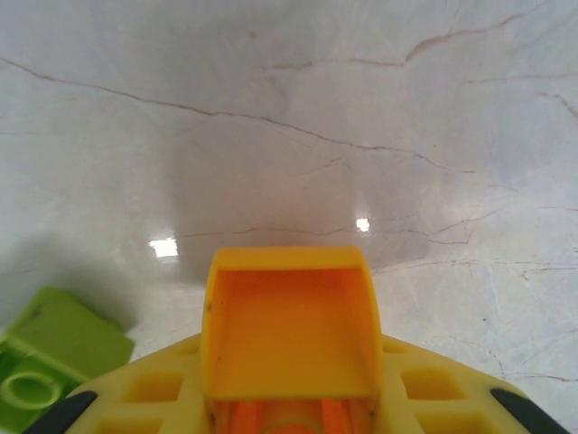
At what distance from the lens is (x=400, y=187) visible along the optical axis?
0.098 metres

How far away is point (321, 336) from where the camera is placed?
7.1 centimetres

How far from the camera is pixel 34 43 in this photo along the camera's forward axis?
0.075 m

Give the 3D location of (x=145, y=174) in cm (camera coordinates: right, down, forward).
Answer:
(-3.5, -1.1, 9.0)

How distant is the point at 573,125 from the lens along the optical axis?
0.095 metres

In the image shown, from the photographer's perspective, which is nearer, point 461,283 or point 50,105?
point 50,105

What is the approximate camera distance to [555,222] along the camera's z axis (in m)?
0.109

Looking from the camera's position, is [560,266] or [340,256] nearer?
[340,256]

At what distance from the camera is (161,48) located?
7.8 cm

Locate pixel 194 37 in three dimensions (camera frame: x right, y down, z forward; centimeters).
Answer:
(-2.0, -4.0, 7.7)

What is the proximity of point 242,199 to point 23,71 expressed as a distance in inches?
2.22

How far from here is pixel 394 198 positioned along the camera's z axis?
0.100 m

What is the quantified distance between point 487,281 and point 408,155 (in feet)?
0.183

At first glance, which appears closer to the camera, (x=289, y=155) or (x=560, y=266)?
(x=289, y=155)

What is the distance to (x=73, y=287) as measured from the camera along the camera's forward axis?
103mm

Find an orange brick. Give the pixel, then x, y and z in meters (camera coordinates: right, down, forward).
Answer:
(289, 325), at (0.001, 0.022, 0.073)

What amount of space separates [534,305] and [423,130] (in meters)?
0.082

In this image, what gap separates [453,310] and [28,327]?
0.413 ft
